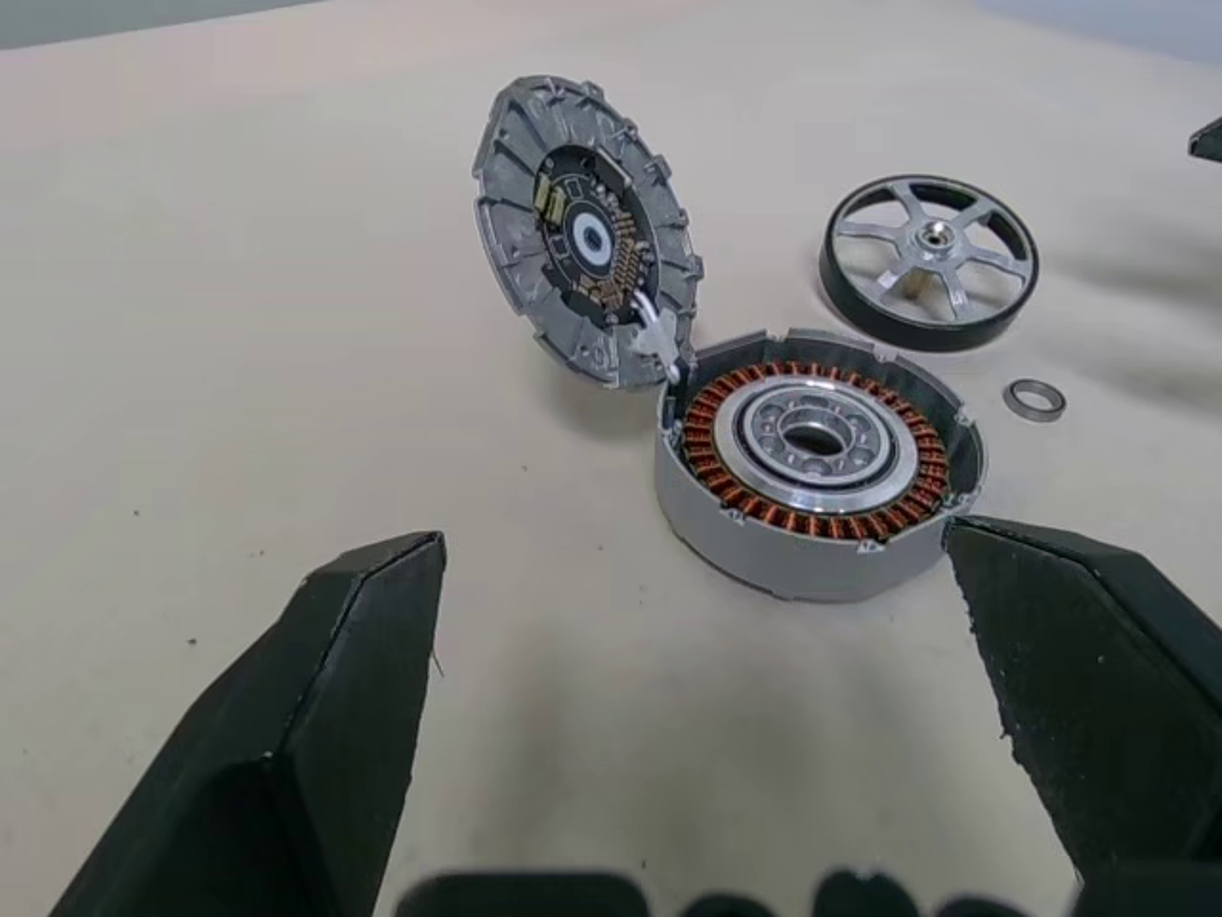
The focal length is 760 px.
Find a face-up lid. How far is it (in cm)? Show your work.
Pixel: (579, 214)
Edge pixels: (528, 77), (644, 387)
Span in pixels = √((644 - 528)² + (387 - 77)²) = 331 px
Actual span ≈ 7.8 cm
Depth = focal length × actual span / span in pixels = 760 × 7.8 / 331 = 17.9 cm
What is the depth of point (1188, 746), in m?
0.06
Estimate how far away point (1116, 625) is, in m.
0.07
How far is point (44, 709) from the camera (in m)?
0.16
